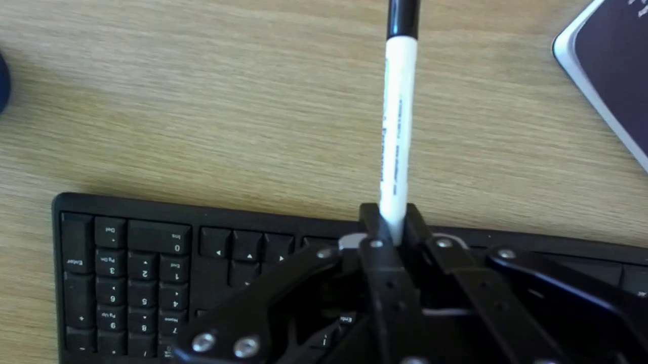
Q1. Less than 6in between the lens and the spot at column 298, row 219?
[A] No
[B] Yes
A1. A

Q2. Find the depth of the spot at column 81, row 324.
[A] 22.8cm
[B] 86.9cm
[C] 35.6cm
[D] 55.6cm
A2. A

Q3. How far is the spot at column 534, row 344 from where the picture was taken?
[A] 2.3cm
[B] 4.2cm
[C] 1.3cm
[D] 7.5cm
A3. D

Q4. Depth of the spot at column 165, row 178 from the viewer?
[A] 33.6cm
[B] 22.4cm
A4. B

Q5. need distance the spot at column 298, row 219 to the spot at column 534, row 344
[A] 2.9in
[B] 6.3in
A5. B

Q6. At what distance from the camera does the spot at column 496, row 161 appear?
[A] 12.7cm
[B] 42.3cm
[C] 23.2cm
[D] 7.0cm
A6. C

